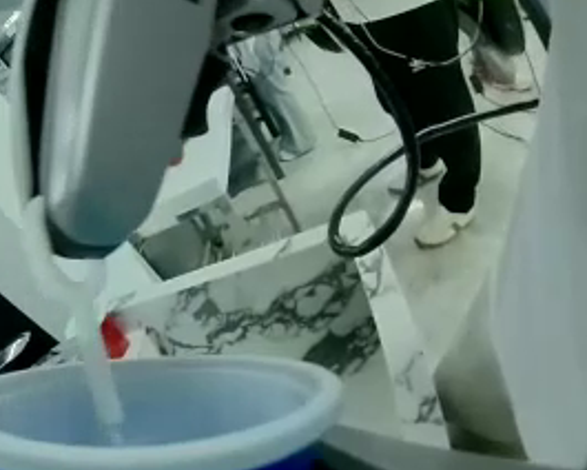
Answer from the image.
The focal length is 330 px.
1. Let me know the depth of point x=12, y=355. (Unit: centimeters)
23 cm.
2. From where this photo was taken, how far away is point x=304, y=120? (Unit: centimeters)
226 cm.
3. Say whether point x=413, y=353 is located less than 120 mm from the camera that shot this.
No.
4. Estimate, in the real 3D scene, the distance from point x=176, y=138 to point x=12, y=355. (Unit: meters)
0.32 m.
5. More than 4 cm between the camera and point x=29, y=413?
Yes.
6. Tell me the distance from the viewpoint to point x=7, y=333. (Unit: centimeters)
82 cm.
